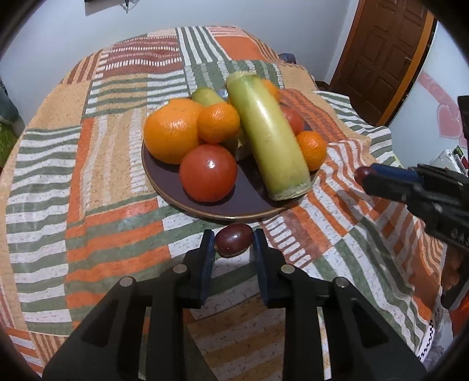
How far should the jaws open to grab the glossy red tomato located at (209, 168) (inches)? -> ~1.7 in
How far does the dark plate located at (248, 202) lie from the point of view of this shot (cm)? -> ~14.6 cm
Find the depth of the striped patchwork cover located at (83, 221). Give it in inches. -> ~5.1 in
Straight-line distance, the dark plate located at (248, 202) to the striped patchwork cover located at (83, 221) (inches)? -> ~6.4 in
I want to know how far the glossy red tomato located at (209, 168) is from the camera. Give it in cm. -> ~12.7 cm
